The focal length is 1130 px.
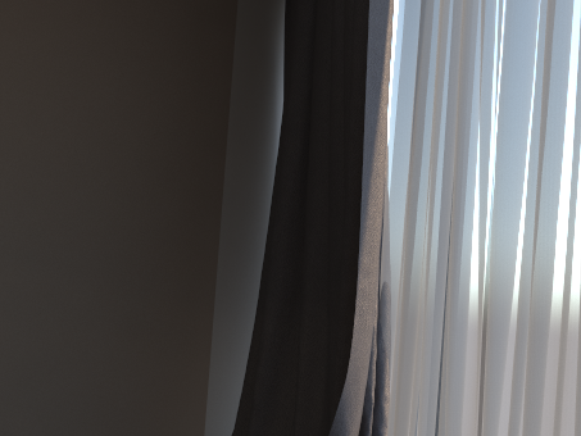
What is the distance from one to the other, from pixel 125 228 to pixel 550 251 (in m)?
3.18

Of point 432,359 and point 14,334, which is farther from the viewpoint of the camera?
point 14,334

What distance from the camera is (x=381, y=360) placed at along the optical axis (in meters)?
3.60

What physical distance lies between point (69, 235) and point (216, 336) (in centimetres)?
78

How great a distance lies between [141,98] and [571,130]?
3.24 meters

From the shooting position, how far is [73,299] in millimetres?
5168

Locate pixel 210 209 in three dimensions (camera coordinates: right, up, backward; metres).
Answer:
(-0.36, 0.04, -5.28)

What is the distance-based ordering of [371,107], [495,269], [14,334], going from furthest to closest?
[14,334] > [371,107] > [495,269]

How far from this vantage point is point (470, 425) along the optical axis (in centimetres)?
281

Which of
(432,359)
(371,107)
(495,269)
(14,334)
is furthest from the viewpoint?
(14,334)

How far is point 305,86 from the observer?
4412 mm

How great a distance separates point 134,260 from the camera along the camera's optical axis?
17.1 feet

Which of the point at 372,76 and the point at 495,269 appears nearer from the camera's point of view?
the point at 495,269

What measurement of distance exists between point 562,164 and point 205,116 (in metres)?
3.17

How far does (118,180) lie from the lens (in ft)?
17.2

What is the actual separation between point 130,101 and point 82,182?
1.39 feet

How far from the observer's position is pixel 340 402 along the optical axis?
133 inches

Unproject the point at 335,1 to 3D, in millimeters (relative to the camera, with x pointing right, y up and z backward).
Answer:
(160, 746, -3939)

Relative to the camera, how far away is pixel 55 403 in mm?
5119

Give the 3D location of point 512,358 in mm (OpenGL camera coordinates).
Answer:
(504, -320, -2526)

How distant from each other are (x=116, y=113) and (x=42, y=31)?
1.55 feet

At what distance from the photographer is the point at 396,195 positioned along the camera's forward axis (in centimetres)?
364
